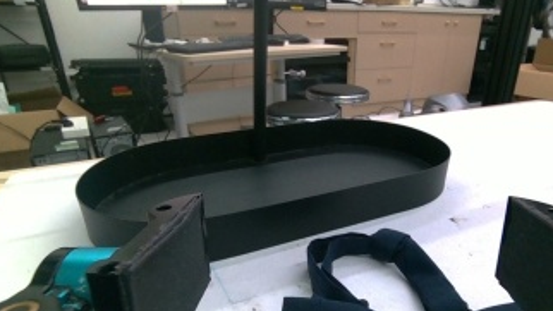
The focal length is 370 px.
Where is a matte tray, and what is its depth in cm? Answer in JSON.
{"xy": [347, 172], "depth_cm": 35.0}
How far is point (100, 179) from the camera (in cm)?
27.8
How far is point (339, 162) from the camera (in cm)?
37.2
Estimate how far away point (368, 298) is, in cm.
19.7
